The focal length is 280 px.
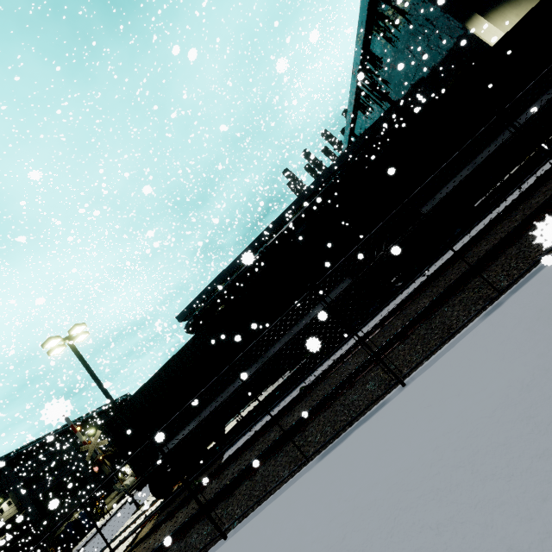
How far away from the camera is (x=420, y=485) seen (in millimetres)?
2646

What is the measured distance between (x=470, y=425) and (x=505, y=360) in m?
0.95

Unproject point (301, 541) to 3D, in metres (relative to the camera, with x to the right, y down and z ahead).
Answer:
(0.30, 3.15, 3.28)

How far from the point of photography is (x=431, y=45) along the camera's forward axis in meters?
20.0

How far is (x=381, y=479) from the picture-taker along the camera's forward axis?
3.10m

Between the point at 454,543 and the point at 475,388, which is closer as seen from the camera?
the point at 454,543

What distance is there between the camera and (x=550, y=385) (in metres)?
2.46

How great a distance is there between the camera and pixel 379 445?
367 cm

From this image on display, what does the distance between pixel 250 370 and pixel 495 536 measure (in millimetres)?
8880

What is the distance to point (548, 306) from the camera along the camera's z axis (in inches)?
132

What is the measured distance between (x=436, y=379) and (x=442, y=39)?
82.4 feet

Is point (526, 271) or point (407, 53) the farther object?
point (407, 53)

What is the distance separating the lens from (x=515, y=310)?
383 centimetres

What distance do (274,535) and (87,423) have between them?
60.0 metres

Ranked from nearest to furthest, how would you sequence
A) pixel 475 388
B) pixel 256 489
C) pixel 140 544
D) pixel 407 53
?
pixel 475 388 < pixel 256 489 < pixel 140 544 < pixel 407 53

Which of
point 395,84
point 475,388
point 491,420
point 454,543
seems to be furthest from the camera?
point 395,84

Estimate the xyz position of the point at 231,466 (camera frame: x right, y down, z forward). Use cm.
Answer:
(-128, 546, 793)

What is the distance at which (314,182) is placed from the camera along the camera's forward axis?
1085 inches

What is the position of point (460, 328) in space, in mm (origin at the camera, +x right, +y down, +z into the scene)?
(2922, 828, 4379)

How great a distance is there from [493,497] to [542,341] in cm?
175

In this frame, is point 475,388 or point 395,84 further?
point 395,84

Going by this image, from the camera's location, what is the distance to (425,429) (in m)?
3.23

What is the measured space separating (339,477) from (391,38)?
97.4 ft
